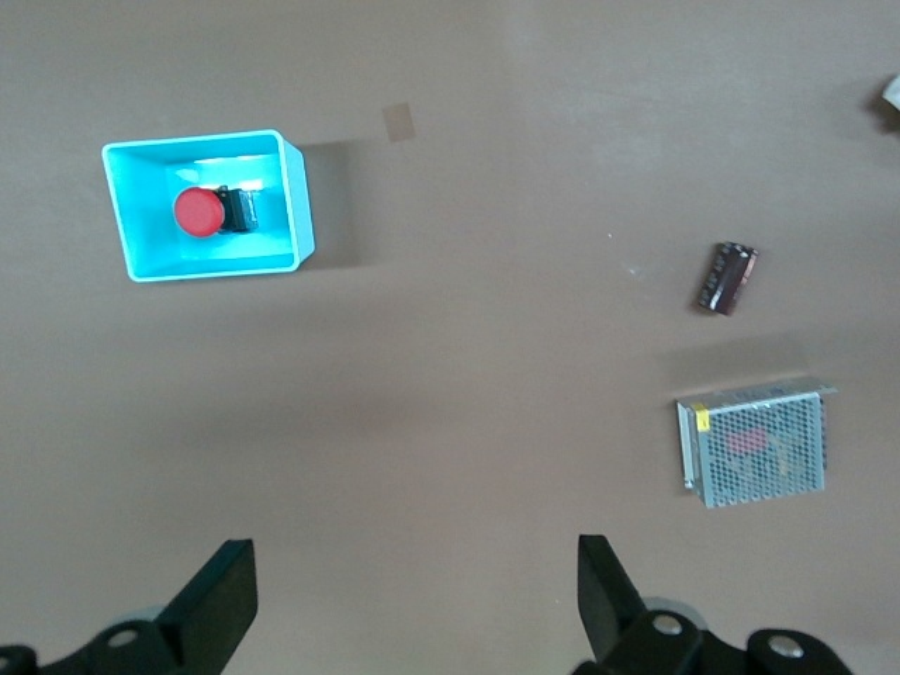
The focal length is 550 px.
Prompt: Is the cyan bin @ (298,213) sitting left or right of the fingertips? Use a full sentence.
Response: To reach the cyan bin @ (298,213), the hand has to go left.

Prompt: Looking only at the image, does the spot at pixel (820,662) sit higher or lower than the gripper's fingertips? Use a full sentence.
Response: The spot at pixel (820,662) is lower in the image.

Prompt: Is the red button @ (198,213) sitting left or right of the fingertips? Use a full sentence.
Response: To reach the red button @ (198,213), the hand has to go left.

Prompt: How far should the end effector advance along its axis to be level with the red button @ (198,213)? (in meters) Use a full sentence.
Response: Counting only the direction the gripper points, the red button @ (198,213) is ahead of the jaw tips by 0.269 m.

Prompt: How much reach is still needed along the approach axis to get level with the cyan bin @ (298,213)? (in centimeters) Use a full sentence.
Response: Looking down the gripper's axis, the fingertips are behind the cyan bin @ (298,213) by 30.2 cm.

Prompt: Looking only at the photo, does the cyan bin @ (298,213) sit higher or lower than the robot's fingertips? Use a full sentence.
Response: In the photo, the cyan bin @ (298,213) appears higher than the robot's fingertips.

